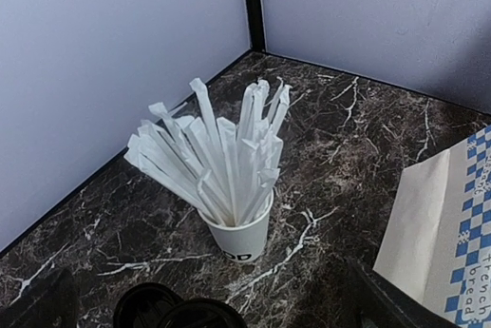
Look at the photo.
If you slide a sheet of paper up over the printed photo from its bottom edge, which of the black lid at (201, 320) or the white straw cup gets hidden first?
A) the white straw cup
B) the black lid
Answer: B)
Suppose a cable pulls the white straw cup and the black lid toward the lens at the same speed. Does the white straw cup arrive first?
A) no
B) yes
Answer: A)
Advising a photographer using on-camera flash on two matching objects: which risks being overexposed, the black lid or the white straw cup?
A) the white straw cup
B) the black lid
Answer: B)
